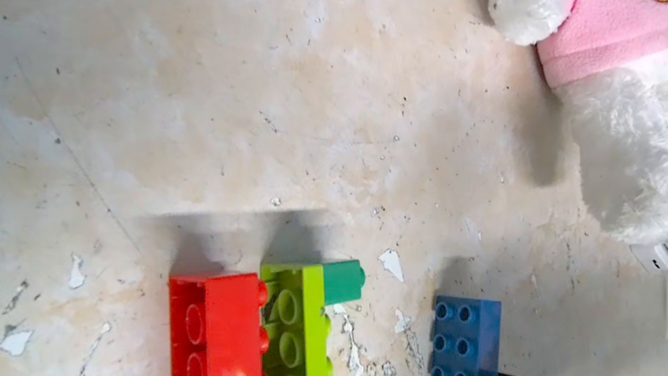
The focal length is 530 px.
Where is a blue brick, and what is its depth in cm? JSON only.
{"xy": [459, 359], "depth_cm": 28.2}
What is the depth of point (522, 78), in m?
0.382
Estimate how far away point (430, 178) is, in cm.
30.4
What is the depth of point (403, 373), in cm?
28.0
